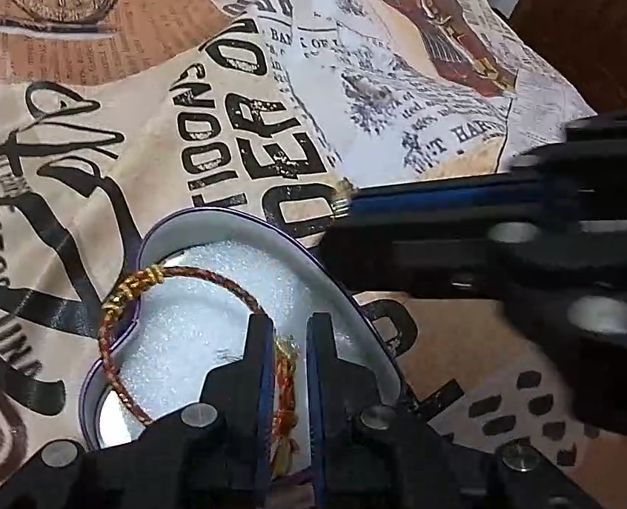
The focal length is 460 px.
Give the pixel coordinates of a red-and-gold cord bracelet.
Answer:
(146, 330)

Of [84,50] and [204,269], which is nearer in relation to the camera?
[204,269]

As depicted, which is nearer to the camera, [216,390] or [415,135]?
[216,390]

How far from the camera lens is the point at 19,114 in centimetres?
26.2

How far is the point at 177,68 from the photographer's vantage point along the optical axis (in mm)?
297

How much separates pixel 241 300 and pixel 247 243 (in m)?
0.02

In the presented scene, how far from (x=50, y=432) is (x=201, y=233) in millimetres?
93

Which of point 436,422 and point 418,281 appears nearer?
point 418,281

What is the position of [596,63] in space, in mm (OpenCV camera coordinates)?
(1192, -762, 1508)

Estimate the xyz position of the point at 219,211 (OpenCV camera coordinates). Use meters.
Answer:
(-0.033, -0.015, 0.158)

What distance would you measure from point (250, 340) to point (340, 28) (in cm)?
28.2

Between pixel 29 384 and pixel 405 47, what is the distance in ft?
1.16

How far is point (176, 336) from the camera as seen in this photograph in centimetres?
14.5

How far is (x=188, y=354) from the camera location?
0.469ft

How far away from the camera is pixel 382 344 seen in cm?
14.8

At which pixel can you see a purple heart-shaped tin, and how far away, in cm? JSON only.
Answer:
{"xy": [368, 330], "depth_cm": 14.9}

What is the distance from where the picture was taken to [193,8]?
37.9 centimetres

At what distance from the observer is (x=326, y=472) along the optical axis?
0.07 meters

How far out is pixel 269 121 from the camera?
0.24 m
